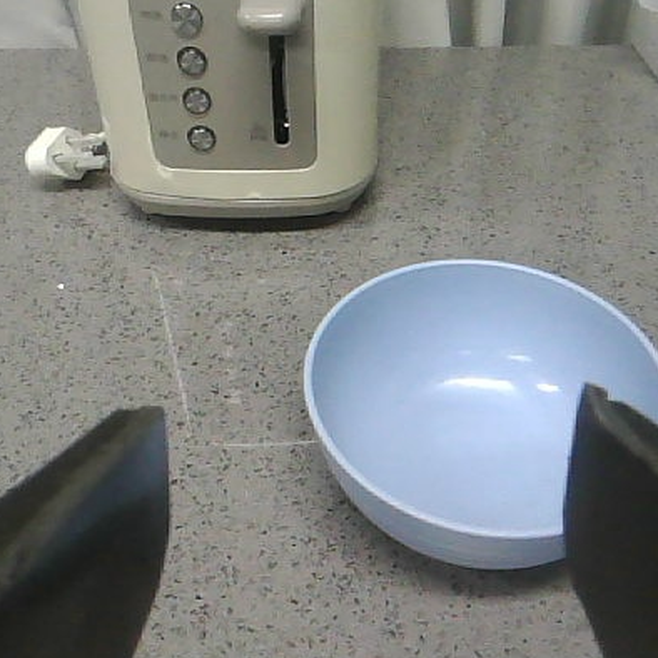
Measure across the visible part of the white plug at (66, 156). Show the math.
True size ~ 3.1 cm
Edges: (66, 127), (66, 179)
Size in pixels = 179 - 127 = 52 px
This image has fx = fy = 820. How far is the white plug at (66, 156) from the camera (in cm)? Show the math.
Depth = focal length * true size / size in pixels = 820 * 3.1 / 52 = 48.9 cm
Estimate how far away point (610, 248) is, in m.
0.452
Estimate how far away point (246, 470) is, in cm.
33.3
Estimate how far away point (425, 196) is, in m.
0.491
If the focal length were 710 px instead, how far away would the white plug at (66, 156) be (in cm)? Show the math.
Depth = focal length * true size / size in pixels = 710 * 3.1 / 52 = 42.3 cm
